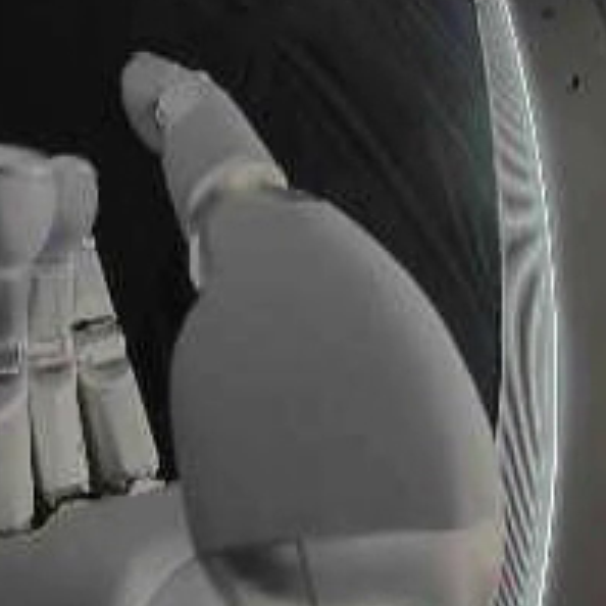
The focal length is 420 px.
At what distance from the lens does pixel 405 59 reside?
1.368 meters

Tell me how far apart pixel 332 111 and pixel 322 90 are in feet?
0.159

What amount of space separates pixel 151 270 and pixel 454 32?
1.957 meters

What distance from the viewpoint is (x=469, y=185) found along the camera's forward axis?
1.520 metres

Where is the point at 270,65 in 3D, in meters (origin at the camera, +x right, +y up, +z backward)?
(-0.054, 0.419, -0.864)

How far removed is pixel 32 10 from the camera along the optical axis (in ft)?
1.613

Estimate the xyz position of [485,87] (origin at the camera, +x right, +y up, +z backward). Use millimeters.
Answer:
(1015, 859, -2052)

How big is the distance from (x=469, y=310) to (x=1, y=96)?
1.291m

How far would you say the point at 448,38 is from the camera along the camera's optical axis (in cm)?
179.1

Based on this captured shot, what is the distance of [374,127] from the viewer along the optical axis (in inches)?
43.74

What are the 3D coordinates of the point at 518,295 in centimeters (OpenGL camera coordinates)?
(83.8, 0.7, -155.1)

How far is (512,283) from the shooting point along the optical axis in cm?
155.1

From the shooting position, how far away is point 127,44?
2.011 ft

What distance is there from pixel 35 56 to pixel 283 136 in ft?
1.661

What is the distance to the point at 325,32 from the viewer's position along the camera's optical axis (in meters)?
1.048

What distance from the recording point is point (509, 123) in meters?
2.025
